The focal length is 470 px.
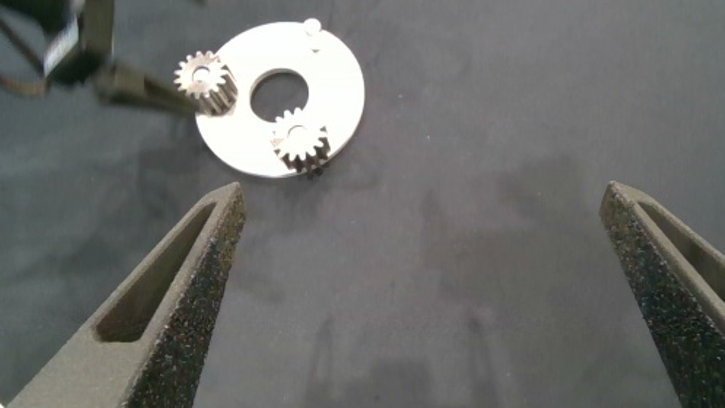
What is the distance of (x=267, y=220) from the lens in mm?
367

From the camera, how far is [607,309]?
32.5cm

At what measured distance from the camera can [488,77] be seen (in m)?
0.389

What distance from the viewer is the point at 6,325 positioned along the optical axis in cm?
35.9

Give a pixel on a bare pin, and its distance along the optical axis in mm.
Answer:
(313, 25), 410 mm

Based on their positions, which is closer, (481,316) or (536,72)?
(481,316)

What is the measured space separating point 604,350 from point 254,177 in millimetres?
288

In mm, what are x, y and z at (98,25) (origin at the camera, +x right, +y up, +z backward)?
(-136, 92, -250)

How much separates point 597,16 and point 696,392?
39.7 cm

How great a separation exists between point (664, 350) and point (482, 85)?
0.322 meters

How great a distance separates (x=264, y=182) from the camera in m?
0.377

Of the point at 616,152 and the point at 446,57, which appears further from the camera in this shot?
the point at 446,57

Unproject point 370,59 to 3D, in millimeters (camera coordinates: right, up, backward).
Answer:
(7, 122, -404)

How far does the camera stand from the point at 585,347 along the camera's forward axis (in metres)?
0.319

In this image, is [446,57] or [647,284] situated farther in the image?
[446,57]

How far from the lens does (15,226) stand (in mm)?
383

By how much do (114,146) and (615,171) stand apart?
1.318 feet

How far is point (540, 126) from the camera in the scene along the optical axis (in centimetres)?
37.2
